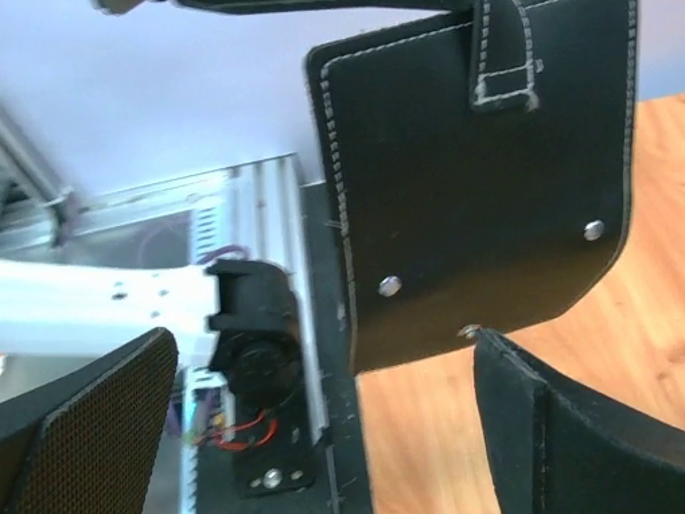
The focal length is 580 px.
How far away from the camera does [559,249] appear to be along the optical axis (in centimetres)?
19.3

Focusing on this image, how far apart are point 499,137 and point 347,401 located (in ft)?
1.303

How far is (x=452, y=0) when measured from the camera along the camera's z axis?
14.5 centimetres

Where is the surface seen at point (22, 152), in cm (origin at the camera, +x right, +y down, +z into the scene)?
(-35.9, -11.7, 65.0)

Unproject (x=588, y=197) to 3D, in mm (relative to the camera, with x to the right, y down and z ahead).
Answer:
(79, -19, 184)

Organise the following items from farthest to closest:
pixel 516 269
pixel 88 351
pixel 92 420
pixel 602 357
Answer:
pixel 602 357, pixel 88 351, pixel 516 269, pixel 92 420

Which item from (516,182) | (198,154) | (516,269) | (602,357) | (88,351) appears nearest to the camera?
(516,182)

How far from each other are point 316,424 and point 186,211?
0.326 meters

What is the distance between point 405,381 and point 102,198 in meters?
0.459

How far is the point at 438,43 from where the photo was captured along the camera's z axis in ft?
0.481

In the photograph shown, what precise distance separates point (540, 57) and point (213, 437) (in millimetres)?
451

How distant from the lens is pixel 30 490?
0.265ft

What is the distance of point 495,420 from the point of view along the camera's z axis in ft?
0.415

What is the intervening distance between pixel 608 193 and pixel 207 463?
1.395 ft

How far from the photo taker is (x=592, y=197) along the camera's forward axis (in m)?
0.184

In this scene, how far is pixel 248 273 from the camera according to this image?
0.443 metres

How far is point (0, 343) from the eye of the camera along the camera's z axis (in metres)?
0.368

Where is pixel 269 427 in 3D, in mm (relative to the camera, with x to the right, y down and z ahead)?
(-64, 149, 505)

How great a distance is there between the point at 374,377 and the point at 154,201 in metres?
0.374

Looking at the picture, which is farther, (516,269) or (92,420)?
(516,269)

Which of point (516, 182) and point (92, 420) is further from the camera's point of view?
point (516, 182)

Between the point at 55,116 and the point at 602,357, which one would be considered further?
the point at 55,116

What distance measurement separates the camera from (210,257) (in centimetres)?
65.2
